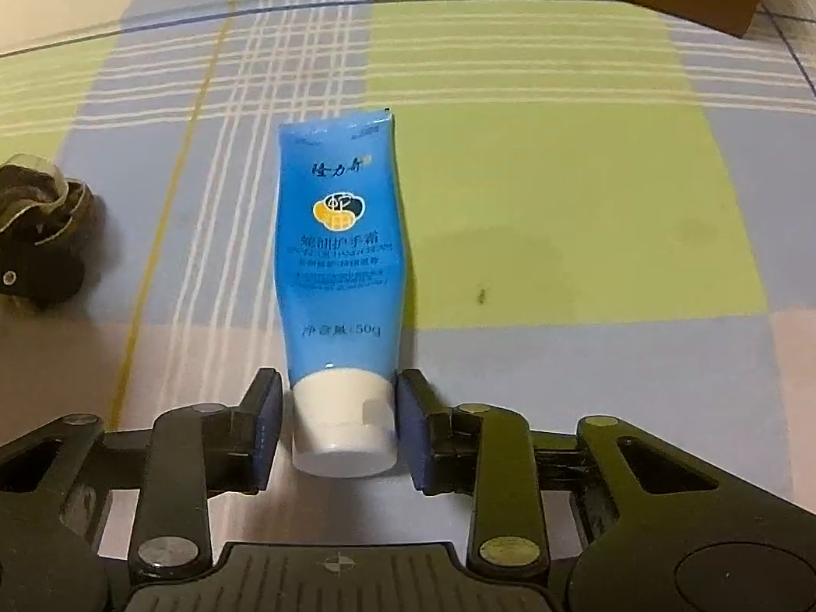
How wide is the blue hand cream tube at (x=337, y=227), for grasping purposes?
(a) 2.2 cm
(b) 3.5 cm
b
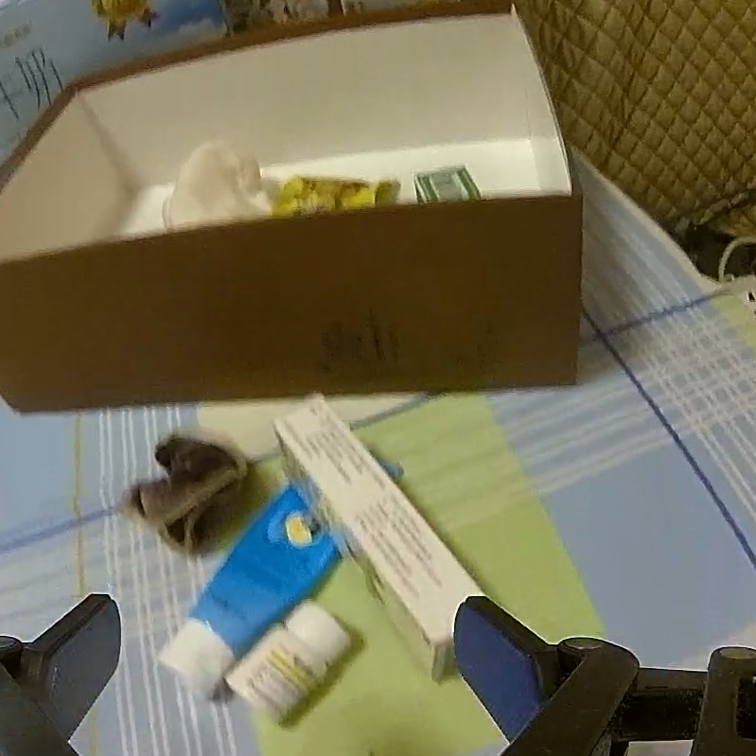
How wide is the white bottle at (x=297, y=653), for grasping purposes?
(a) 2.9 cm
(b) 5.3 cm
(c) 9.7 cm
a
